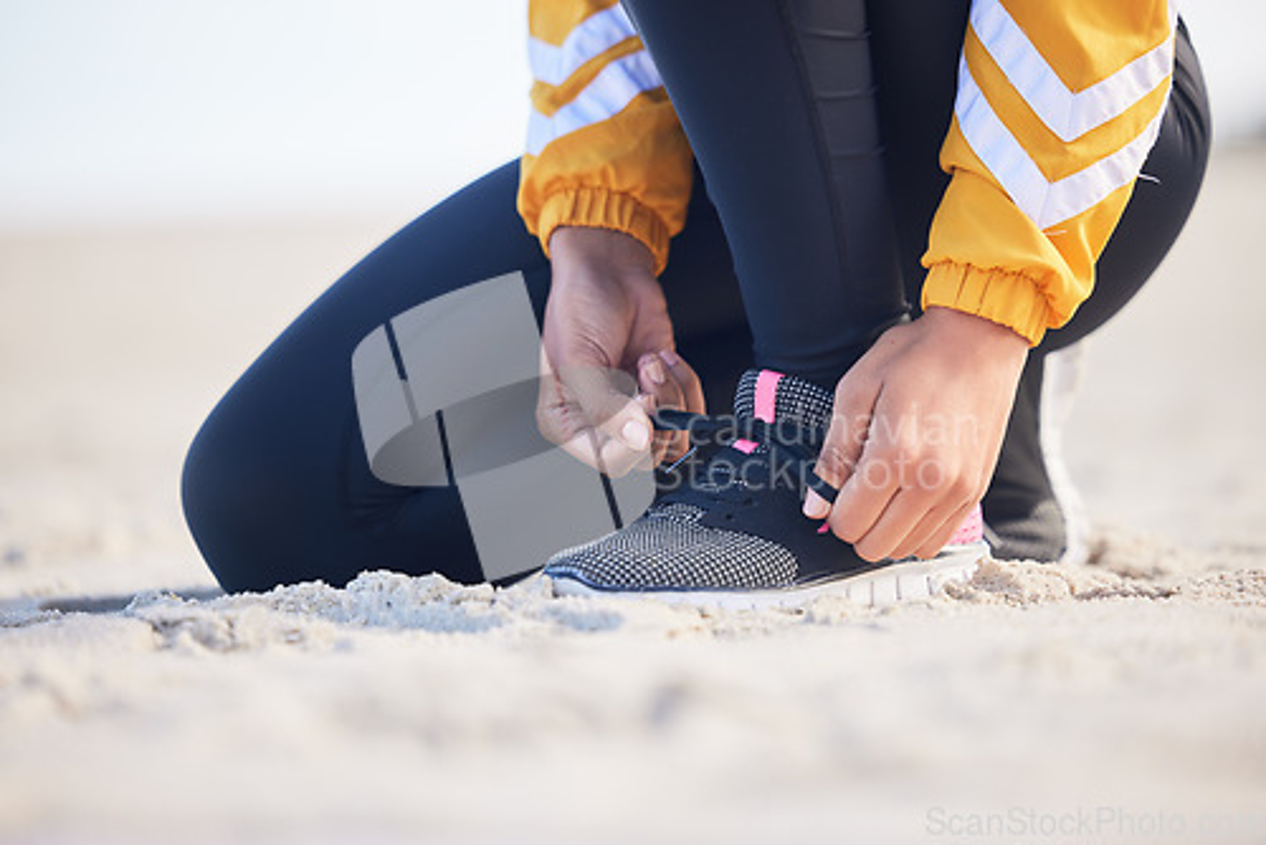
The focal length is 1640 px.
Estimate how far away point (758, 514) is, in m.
0.899
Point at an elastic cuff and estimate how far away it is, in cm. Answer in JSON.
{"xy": [606, 218], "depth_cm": 103.2}
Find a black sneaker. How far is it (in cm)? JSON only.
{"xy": [753, 522], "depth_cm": 89.6}
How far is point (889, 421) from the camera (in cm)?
83.3
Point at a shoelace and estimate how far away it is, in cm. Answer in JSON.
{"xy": [755, 433], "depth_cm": 92.8}
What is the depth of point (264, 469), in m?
1.098
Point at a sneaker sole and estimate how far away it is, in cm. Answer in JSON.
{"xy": [801, 595], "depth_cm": 89.2}
